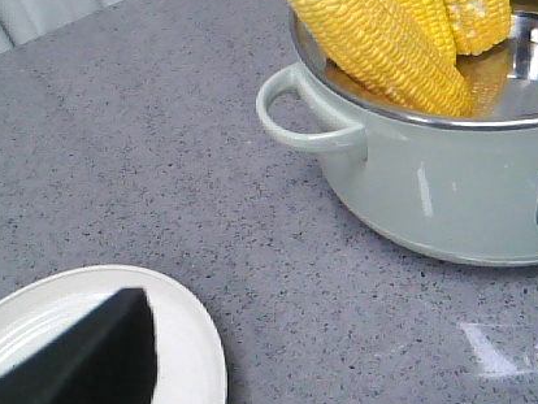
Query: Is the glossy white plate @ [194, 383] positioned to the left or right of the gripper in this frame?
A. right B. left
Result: B
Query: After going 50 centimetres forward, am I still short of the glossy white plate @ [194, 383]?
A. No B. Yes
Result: A
